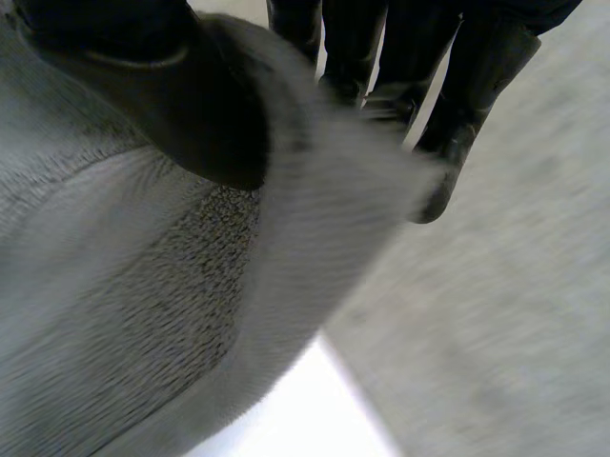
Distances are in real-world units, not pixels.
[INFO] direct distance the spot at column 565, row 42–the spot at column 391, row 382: 49.6 centimetres.
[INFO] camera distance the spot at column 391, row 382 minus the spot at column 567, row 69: 9.2 centimetres.
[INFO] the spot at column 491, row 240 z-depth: 48.4 centimetres.
